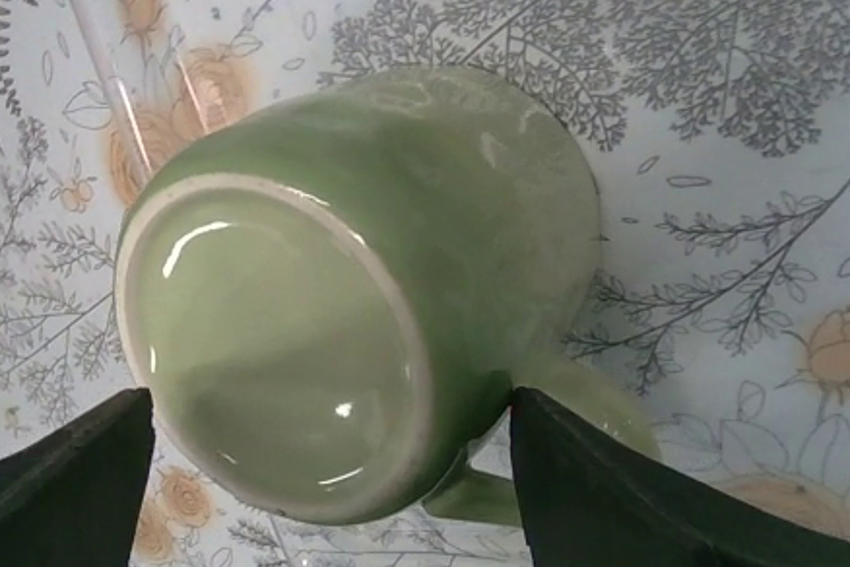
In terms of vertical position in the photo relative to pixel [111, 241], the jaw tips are further down.
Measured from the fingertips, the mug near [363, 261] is 1.6 in away.
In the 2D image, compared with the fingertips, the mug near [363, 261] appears higher.
